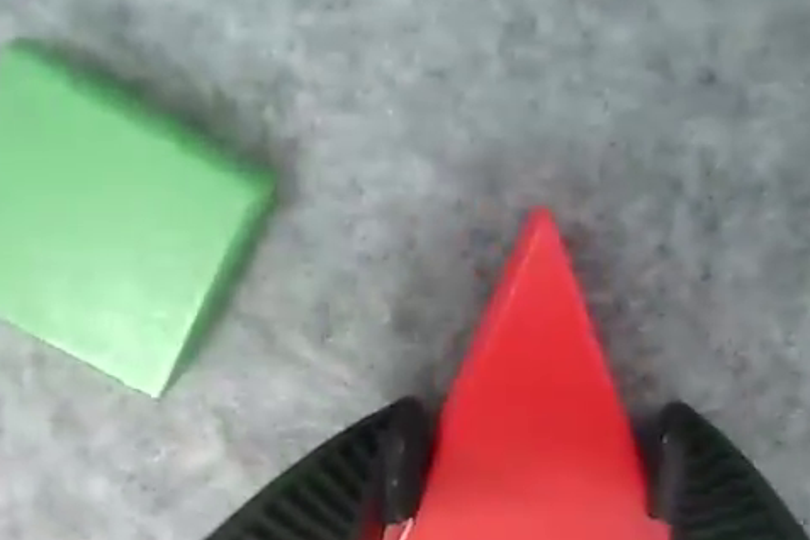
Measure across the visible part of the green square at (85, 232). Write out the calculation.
Physical size ≈ 3.6 cm
Edges: (35, 335), (149, 105)
Apparent size = √((149 - 35)² + (335 - 105)²) = 257 px
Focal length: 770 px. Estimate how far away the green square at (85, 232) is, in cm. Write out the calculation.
Depth = focal length · physical size / apparent size = 770 · 3.6 / 257 = 10.8 cm
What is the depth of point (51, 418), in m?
0.123
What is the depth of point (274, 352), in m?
0.119
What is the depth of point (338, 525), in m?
0.096
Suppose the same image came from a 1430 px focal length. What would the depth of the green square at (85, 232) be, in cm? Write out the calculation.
Depth = focal length · physical size / apparent size = 1430 · 3.6 / 257 = 20.0 cm
